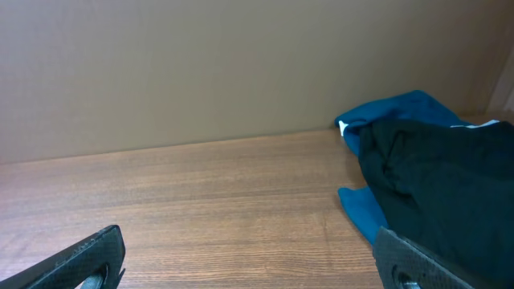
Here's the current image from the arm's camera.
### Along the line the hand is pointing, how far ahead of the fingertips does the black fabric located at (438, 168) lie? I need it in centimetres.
~21.2 centimeters

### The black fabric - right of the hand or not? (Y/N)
Y

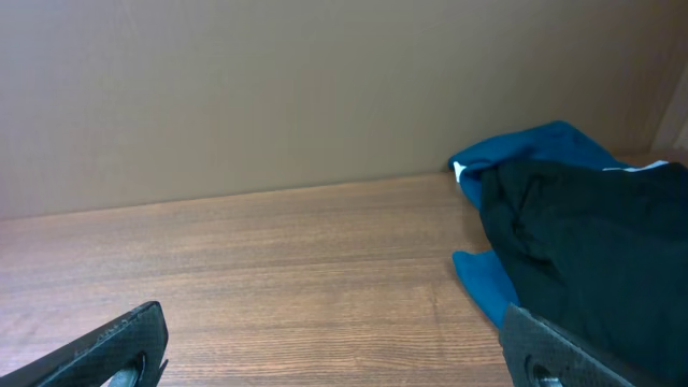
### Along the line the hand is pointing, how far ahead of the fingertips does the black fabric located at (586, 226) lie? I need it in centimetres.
~21.3 centimeters

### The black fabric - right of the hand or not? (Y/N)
Y

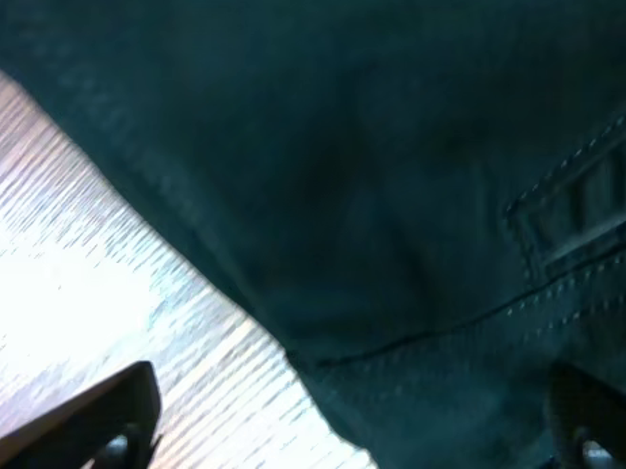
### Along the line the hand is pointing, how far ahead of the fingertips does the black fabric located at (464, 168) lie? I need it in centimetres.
~5.2 centimeters

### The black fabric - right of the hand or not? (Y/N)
Y

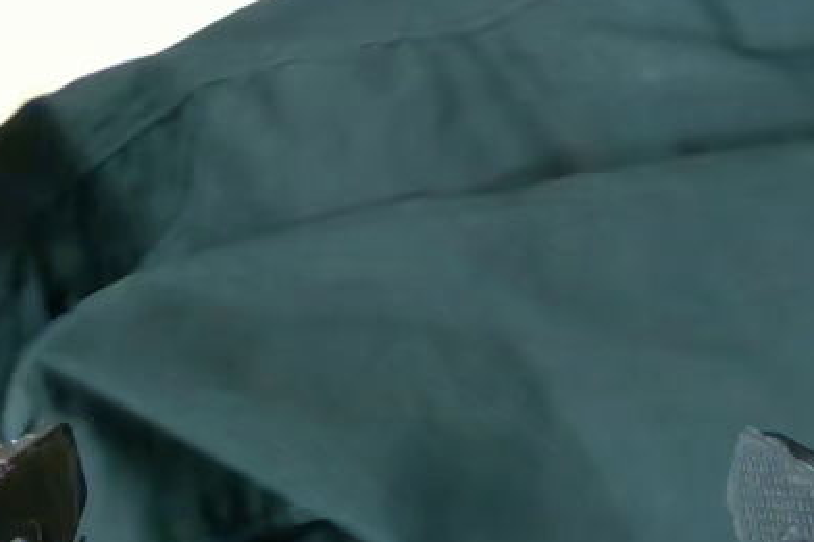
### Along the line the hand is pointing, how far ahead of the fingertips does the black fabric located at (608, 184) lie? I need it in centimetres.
~12.5 centimeters

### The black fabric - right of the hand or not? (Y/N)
Y

